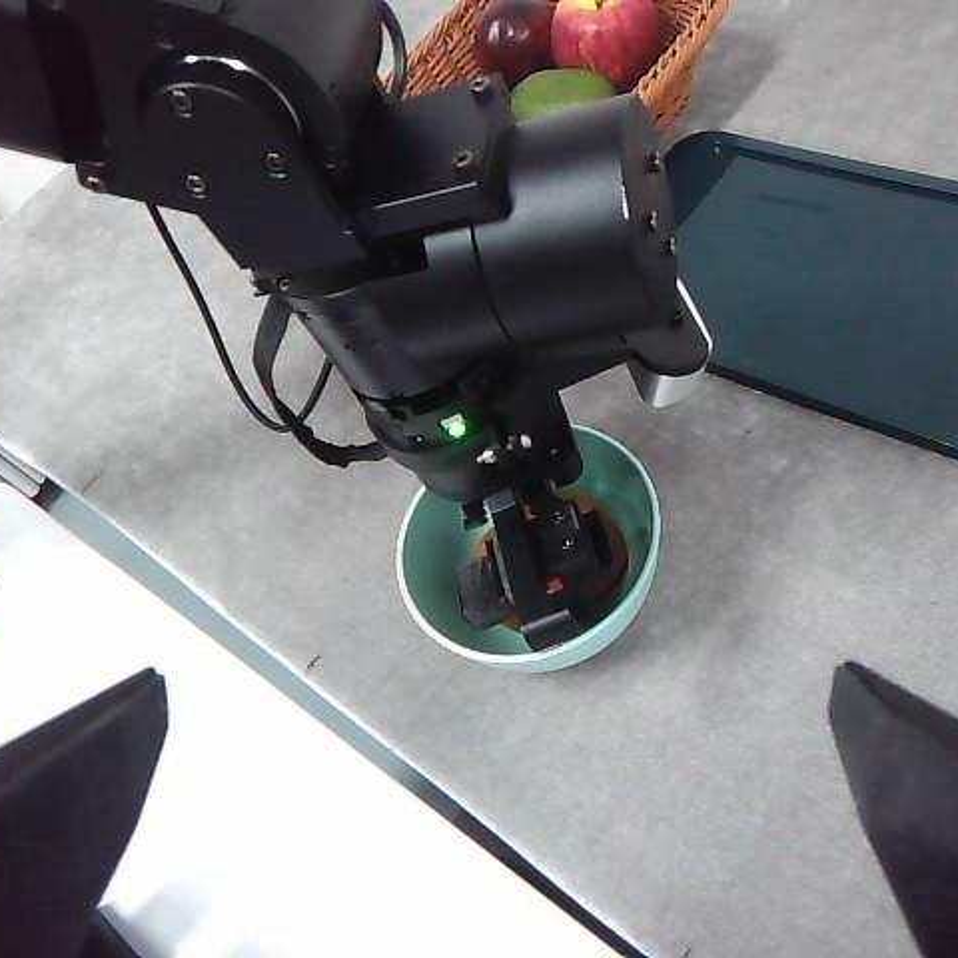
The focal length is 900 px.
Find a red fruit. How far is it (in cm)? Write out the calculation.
Location: (511, 38)
Endpoints: (476, 42), (549, 42)
Size in the image = 549 - 476 = 73 px
Physical size ≈ 5.1 cm
Distance from the camera = focal length * physical size / size in the image = 900 * 5.1 / 73 = 62.9 cm
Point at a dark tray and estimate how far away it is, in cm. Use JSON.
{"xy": [929, 310], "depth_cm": 45.6}
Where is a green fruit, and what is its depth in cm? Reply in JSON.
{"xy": [547, 90], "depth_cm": 55.5}
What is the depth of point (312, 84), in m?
0.206
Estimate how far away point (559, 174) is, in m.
0.233
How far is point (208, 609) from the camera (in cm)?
49.7
